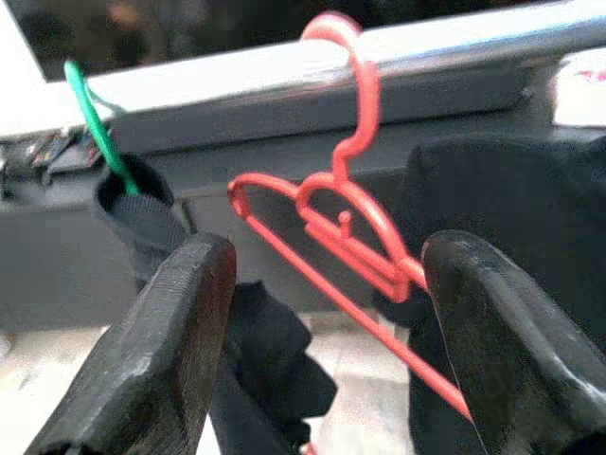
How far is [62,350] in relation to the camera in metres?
1.043

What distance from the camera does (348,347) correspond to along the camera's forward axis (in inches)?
37.18

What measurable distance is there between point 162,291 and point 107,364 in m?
0.014

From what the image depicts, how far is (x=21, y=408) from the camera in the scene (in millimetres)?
932

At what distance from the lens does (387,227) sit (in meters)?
0.180

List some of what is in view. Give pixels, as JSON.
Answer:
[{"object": "red hanger", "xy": [347, 227]}]

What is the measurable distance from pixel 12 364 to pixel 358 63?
4.162 ft

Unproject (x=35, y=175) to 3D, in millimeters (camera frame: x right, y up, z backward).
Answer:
(-512, 94, -725)

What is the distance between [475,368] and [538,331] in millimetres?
20

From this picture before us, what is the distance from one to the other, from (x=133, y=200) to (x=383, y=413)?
2.604ft

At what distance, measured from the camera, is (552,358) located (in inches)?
2.25

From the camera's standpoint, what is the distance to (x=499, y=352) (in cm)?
6.7

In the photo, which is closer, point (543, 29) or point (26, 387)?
point (543, 29)

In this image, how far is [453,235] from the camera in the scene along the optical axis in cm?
9.2

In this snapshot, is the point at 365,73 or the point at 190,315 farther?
the point at 365,73

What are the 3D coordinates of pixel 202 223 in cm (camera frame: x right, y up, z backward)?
(-16.9, 0.4, -62.7)

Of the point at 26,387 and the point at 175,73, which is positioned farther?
the point at 26,387

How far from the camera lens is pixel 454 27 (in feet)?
0.506
